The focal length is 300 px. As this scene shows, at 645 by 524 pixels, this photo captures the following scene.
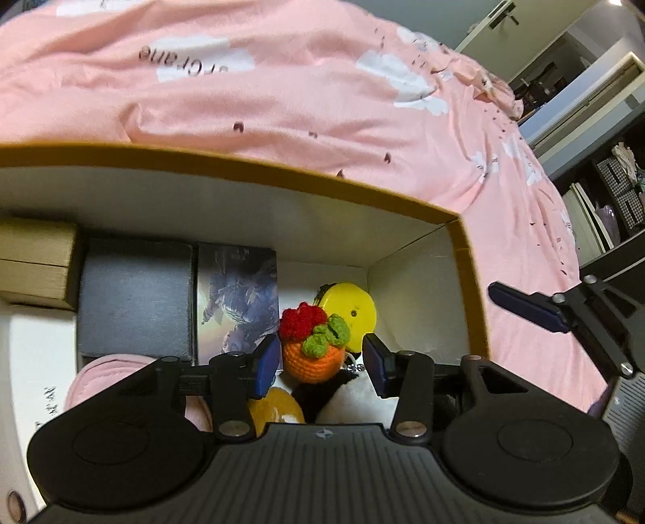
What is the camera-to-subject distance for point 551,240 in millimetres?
492

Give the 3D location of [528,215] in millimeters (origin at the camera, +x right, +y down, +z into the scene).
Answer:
(426, -115, 514)

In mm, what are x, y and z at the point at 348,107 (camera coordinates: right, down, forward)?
(29, -197, 325)

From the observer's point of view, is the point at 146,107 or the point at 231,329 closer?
the point at 231,329

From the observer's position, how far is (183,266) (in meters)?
0.17

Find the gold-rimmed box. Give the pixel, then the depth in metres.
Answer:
(250,169), 0.122 metres

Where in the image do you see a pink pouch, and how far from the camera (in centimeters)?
(101, 379), 10.8 centimeters

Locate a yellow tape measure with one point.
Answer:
(351, 315)

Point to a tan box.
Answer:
(36,262)

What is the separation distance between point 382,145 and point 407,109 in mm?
152

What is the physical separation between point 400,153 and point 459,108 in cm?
39.5

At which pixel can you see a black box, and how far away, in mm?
[133,298], 146 mm

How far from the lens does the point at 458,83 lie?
0.70 metres

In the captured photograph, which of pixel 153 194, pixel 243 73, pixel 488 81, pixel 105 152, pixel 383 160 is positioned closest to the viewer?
pixel 105 152

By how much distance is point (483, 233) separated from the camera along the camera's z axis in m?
0.29

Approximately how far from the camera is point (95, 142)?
0.280 ft

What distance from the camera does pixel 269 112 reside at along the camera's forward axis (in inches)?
10.45

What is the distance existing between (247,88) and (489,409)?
316 millimetres

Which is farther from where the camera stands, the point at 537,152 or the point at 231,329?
the point at 537,152

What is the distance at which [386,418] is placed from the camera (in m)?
0.16

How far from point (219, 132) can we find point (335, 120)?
0.456ft

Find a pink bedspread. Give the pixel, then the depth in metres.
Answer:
[323, 89], 0.310 metres

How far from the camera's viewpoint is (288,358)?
7.19 inches
